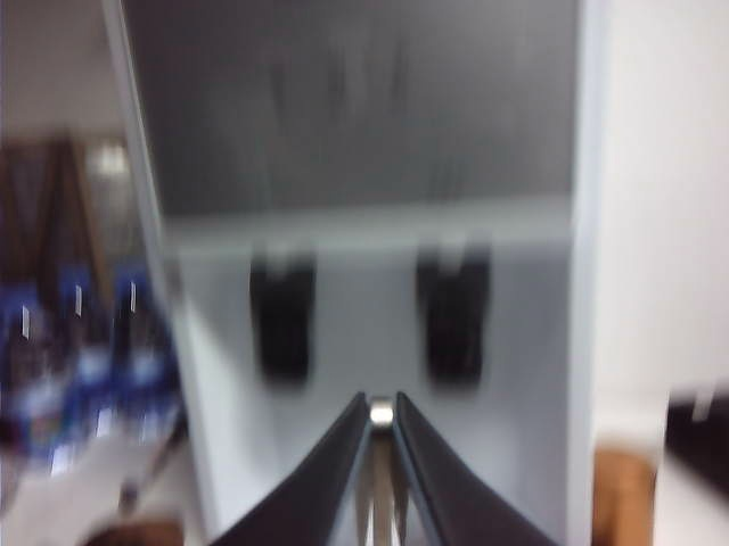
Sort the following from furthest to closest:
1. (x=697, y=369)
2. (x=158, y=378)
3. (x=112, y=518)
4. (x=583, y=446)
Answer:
(x=158, y=378)
(x=697, y=369)
(x=112, y=518)
(x=583, y=446)

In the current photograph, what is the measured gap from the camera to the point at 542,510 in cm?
31.8

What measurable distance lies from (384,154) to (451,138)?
3.3 centimetres

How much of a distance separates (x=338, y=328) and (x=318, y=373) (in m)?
0.037

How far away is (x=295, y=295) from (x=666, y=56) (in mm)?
378

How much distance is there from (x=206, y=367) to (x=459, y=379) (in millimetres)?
161

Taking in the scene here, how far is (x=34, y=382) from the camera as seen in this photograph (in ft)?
1.666

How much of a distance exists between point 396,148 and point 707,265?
14.91 inches

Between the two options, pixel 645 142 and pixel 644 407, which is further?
pixel 644 407

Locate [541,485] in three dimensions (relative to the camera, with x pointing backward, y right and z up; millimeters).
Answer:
(-314, 103, -129)

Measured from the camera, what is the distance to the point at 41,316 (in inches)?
20.62

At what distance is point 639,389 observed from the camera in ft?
1.701

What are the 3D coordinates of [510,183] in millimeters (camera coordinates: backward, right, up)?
(-241, 65, 41)

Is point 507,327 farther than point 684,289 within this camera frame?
No

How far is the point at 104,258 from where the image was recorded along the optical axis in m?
1.969

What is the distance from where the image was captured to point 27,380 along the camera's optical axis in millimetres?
505

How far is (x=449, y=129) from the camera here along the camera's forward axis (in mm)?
239

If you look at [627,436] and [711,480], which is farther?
[627,436]

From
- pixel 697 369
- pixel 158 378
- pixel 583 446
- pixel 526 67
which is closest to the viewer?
pixel 526 67

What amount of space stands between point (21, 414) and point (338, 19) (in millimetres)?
490

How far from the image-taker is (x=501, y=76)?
0.229 metres

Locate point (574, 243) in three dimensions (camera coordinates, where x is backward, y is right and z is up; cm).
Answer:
(-24.8, 9.7, 1.3)

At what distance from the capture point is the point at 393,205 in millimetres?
255
